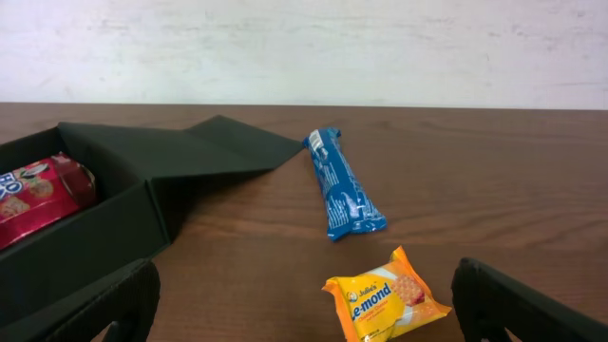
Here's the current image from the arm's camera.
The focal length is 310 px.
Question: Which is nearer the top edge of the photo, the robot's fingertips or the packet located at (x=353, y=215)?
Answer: The packet located at (x=353, y=215)

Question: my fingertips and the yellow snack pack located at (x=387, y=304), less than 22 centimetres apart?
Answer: Yes

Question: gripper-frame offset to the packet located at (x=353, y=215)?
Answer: Right by 5.0 centimetres; down by 9.4 centimetres; forward by 18.3 centimetres

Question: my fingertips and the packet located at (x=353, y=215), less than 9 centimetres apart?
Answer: No

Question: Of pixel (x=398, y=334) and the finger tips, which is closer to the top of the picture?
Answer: The finger tips

